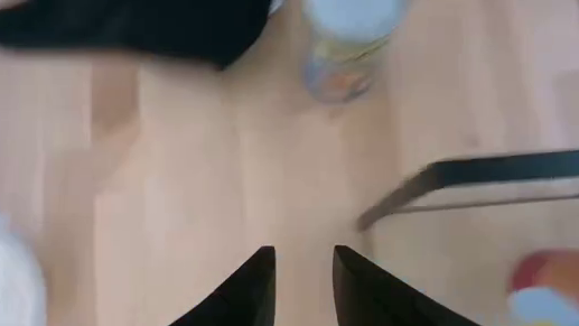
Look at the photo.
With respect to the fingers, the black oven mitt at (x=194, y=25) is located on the left.
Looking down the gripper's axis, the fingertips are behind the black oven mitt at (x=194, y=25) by 25.4 cm.
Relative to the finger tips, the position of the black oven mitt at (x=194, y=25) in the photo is higher.
